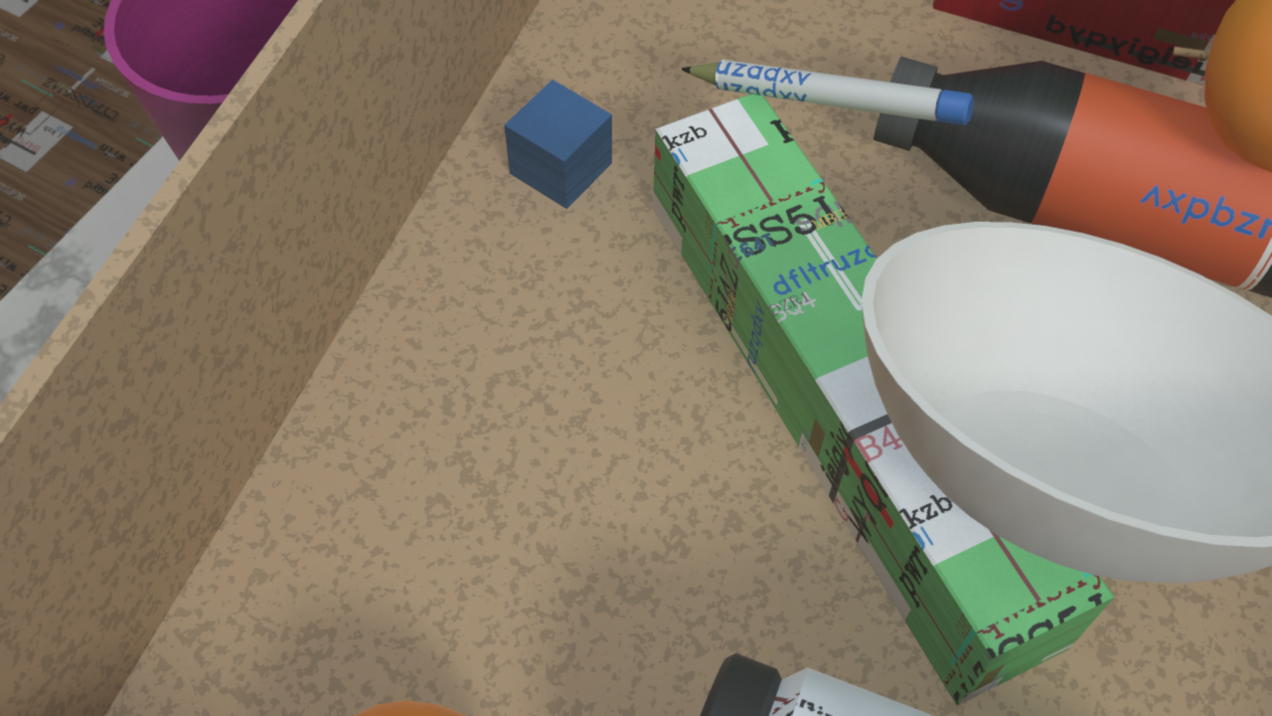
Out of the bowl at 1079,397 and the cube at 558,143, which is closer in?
bowl
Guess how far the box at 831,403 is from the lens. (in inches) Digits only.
15
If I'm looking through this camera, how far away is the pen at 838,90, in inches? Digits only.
17
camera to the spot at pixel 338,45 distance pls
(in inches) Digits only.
15
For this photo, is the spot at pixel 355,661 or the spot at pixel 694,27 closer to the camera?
spot at pixel 355,661
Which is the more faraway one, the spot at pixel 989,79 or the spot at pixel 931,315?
spot at pixel 989,79
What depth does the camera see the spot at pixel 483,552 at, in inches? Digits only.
16
